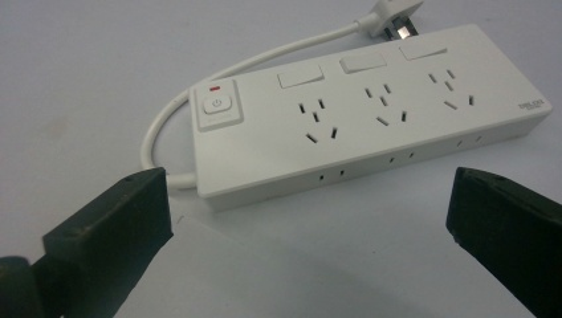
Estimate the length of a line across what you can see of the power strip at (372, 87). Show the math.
Physical span ≈ 25.0 cm
Edge pixels: (142, 146), (503, 54)
Span in the image = sqrt((503 - 142)^2 + (146 - 54)^2) = 373 px
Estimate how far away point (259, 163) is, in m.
0.164
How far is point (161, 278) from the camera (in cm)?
15.9
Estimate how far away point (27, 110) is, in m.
0.232
